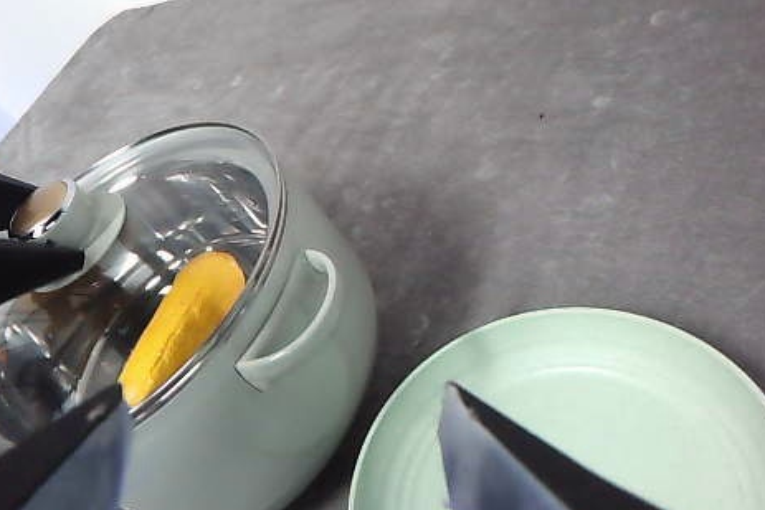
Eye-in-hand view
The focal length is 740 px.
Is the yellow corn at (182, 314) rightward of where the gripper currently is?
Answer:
no
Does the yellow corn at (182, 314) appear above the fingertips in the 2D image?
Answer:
Yes.
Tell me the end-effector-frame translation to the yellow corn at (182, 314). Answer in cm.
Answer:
Move 6.2 cm left, 12.2 cm down and 29.1 cm forward.
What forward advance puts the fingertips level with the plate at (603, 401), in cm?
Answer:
20.1 cm more.
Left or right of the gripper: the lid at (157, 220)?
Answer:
Left, that's it.
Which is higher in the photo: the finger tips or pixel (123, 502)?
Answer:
The finger tips are higher in the photo.
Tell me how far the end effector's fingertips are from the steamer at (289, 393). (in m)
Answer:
It's 0.242 m.
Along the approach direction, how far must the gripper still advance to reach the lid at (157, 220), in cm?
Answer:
37.1 cm.
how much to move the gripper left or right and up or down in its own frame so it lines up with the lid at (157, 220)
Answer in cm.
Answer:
The alignment correction needed for the lid at (157, 220) in the tool frame is 8.7 cm left and 8.8 cm down.
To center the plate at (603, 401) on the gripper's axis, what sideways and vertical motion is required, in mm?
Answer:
In the gripper's frame, pointing the fingers straight at the plate at (603, 401) calls for a shift of 157 mm right and 126 mm down.
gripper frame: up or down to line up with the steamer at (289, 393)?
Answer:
In gripper coordinates, the vertical direction toward the steamer at (289, 393) is down.
